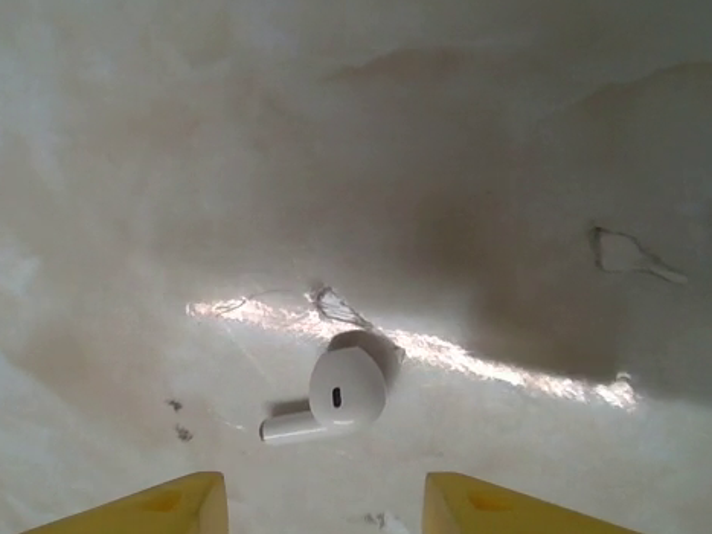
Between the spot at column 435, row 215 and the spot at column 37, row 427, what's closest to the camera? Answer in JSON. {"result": "spot at column 435, row 215"}
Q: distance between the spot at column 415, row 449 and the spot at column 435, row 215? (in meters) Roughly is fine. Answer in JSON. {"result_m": 0.05}
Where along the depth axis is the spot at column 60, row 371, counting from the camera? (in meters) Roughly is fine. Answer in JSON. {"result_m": 0.15}
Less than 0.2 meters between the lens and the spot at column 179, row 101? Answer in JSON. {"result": true}
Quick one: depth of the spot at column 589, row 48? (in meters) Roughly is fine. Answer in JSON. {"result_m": 0.09}
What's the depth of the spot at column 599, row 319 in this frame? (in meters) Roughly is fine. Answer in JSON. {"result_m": 0.11}
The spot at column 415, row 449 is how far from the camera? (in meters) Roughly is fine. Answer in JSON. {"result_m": 0.13}
